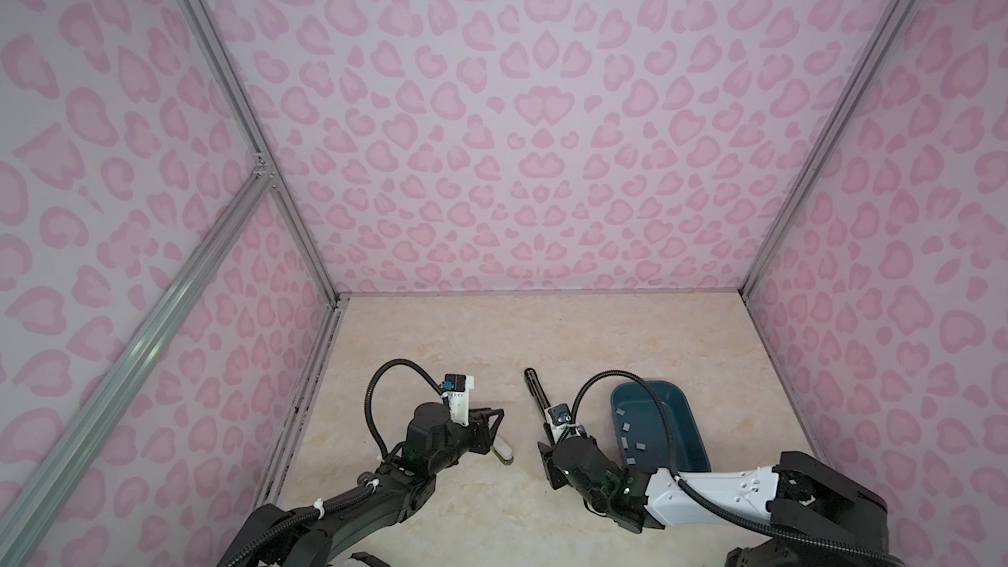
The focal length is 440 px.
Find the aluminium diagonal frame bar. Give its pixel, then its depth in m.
(90, 423), 0.543 m
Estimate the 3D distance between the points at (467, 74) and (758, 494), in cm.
85.5
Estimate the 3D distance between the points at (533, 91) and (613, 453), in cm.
76.4
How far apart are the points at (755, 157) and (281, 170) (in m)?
1.058
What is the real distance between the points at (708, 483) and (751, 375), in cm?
61.9
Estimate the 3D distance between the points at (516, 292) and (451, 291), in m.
0.190
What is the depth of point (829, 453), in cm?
96.7
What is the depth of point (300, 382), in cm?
110.9
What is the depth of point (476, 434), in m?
0.764
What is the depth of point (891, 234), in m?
0.805
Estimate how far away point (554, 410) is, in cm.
74.2
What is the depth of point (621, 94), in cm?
87.4
